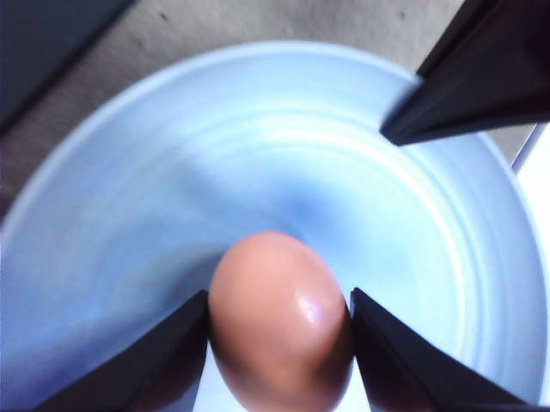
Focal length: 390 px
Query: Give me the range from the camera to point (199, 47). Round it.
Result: 0.26 m.
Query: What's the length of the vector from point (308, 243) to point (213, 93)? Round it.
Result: 0.08 m.
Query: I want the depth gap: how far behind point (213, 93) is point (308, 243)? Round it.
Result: 0.03 m.
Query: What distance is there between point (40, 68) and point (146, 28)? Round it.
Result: 0.07 m.
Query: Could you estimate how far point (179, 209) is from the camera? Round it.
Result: 0.16 m.
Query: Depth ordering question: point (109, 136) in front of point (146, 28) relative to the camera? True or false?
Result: True.
